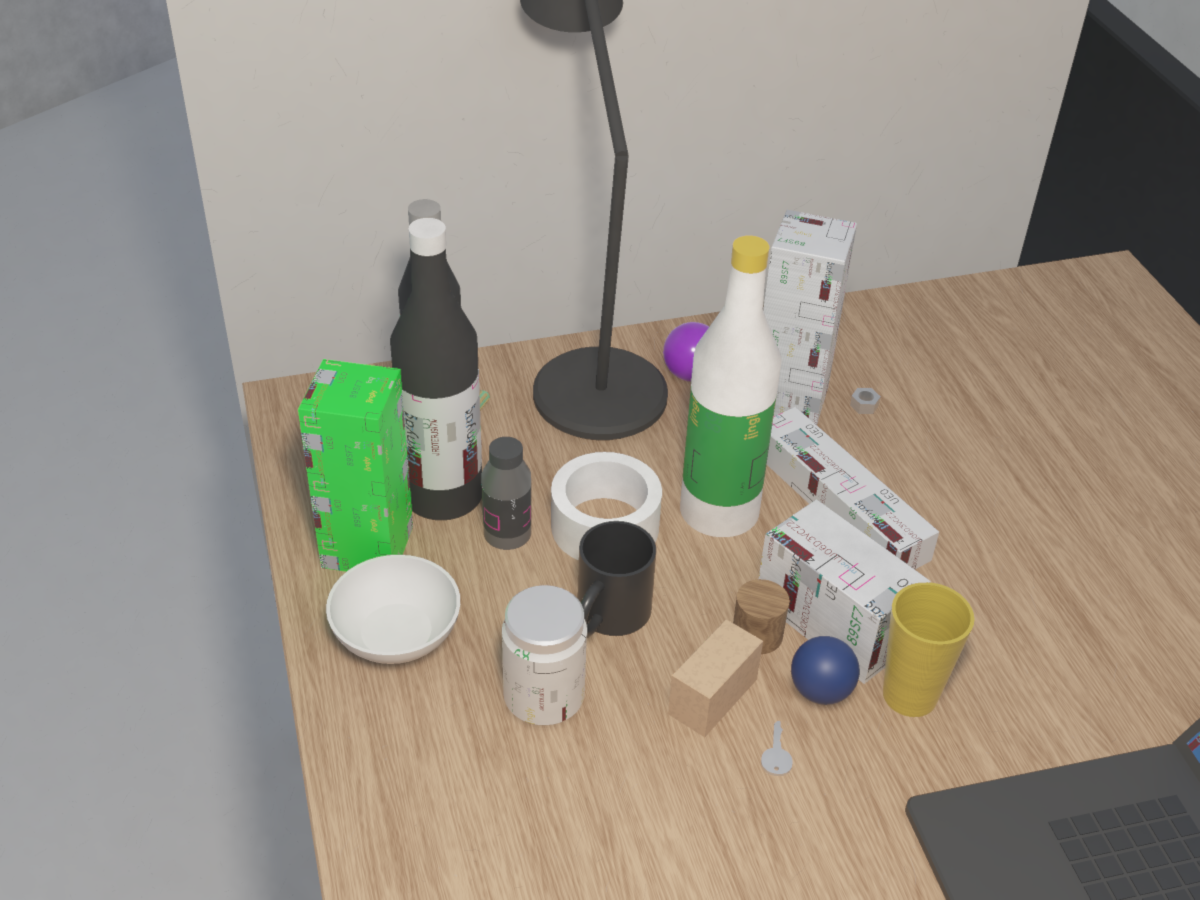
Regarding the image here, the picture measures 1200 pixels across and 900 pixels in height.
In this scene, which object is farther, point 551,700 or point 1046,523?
point 1046,523

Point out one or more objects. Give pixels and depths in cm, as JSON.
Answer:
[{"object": "jar", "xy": [544, 655], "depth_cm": 112.9}, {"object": "bowl", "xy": [393, 608], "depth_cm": 127.3}]

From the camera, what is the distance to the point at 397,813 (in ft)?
3.687

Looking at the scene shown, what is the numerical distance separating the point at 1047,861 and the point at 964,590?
0.285 meters

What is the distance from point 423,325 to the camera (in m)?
1.223

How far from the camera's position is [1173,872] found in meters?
1.091

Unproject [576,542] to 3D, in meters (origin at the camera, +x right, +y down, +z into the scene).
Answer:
(-0.021, 0.084, 1.314)

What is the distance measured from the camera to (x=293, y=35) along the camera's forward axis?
1.497m

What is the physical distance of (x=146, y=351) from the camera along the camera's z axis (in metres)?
2.974

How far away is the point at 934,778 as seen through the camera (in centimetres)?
116.3

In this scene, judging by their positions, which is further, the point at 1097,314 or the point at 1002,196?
the point at 1002,196

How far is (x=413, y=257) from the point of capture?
1194 millimetres

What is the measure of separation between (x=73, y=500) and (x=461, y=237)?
1.274m

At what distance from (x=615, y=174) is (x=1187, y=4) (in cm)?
223.7

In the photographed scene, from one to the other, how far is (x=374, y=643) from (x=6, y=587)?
149.8cm

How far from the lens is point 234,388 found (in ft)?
9.501

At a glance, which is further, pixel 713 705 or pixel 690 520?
pixel 690 520

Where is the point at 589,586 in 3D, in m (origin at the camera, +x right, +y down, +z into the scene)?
(-0.009, 0.116, 1.233)
